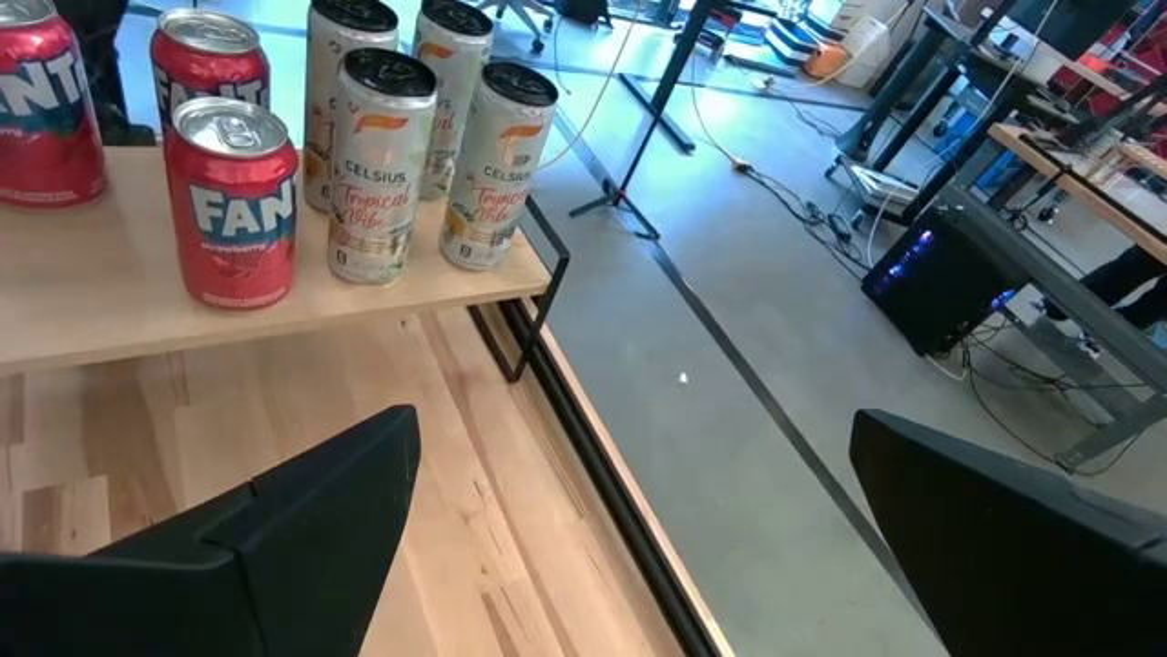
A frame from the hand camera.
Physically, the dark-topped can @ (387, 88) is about 16 cm in length.
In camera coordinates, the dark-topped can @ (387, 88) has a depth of 34 cm.
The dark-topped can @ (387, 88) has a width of 5 cm.
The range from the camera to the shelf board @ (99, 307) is 35 cm.
